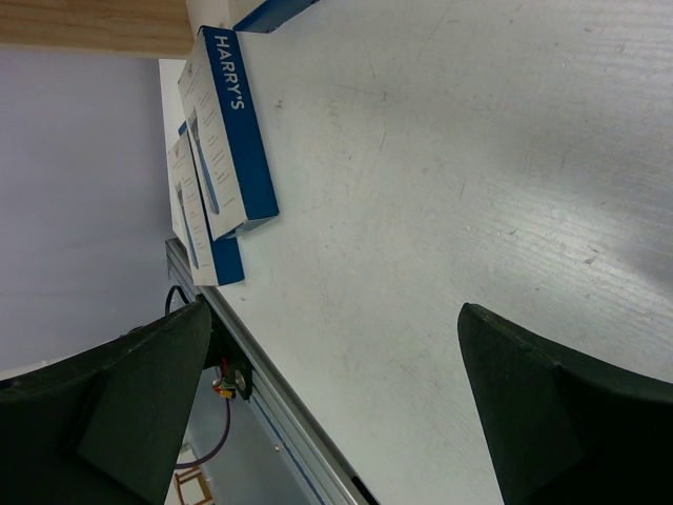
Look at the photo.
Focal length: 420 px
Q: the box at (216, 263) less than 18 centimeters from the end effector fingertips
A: No.
